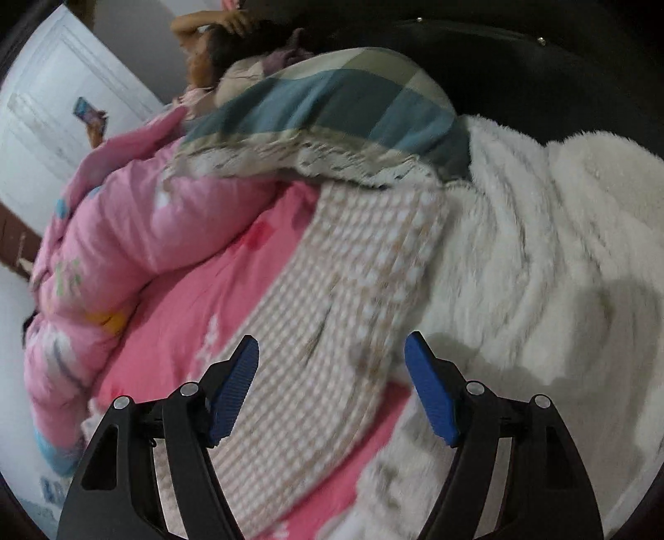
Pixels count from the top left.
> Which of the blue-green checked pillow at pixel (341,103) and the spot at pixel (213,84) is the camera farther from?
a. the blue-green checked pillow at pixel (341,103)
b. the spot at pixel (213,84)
b.
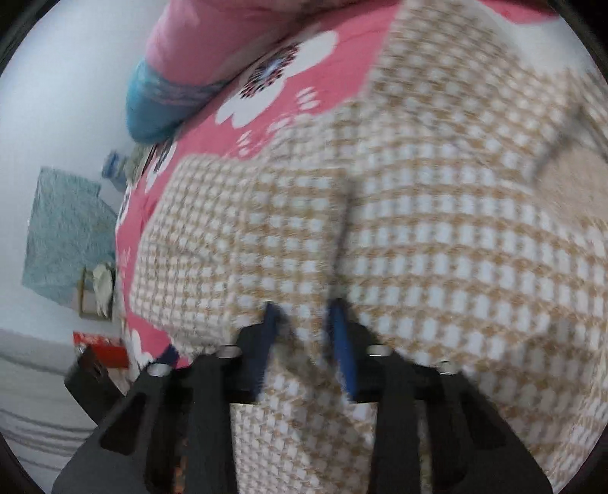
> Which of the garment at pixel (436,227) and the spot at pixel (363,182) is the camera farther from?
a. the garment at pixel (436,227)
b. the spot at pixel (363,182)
b.
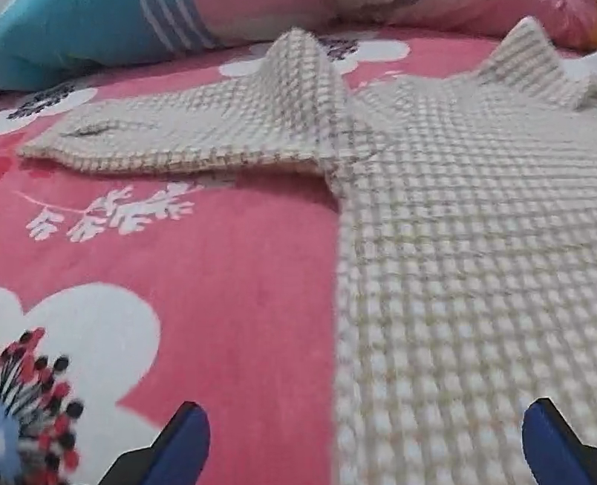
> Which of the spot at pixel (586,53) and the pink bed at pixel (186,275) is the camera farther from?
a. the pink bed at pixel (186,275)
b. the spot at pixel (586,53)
b.
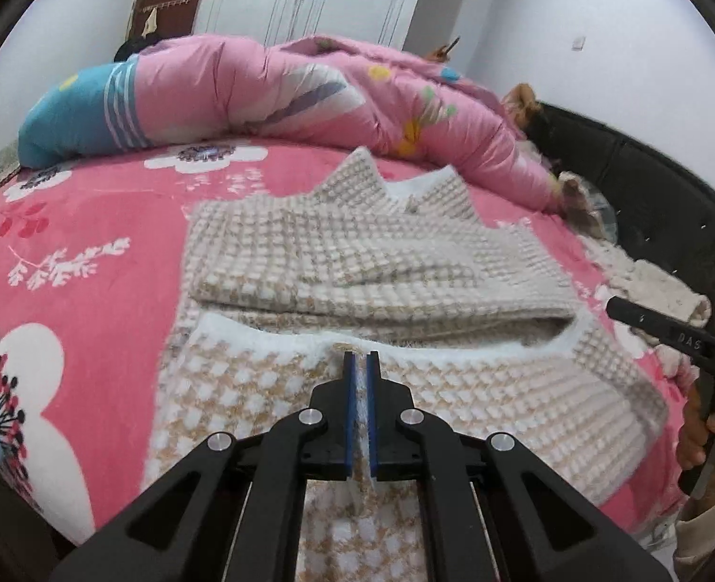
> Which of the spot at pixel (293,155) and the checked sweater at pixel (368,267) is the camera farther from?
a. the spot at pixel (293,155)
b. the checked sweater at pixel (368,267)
a.
